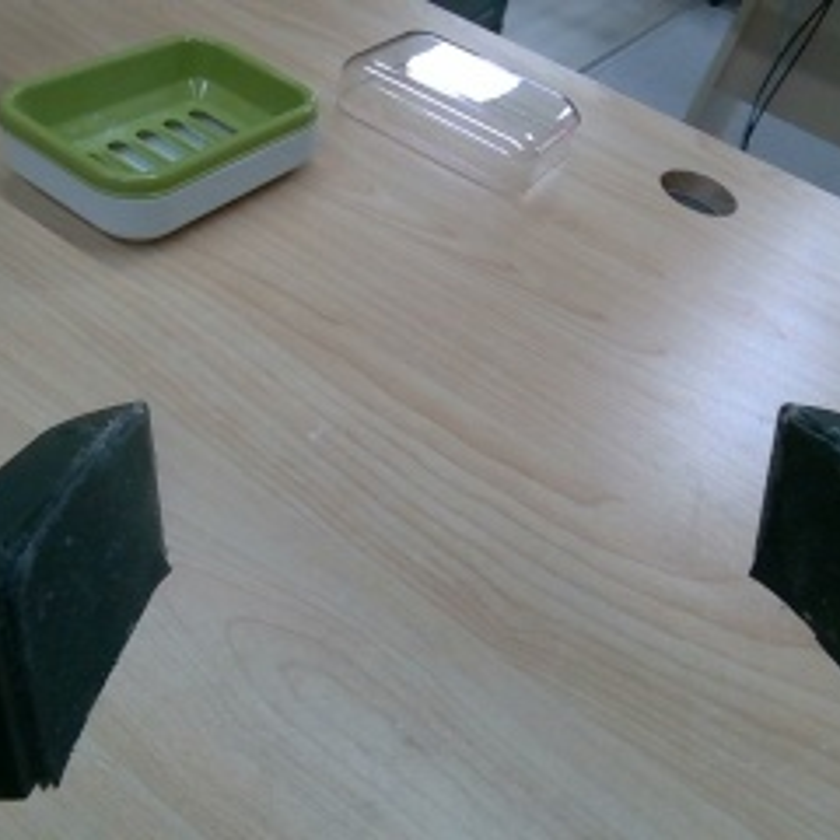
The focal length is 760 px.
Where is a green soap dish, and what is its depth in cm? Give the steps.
Position in the image: (148, 131)
Edge pixels: (29, 178), (310, 91)
Span in the image = √((310 − 29)² + (178 − 91)²) = 294 px
True span ≈ 13.7 cm
Depth = focal length × true span ÷ span in the image = 760 × 13.7 ÷ 294 = 35.4 cm
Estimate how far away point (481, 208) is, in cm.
40.3
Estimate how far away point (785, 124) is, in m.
1.472
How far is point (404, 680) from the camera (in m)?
0.224
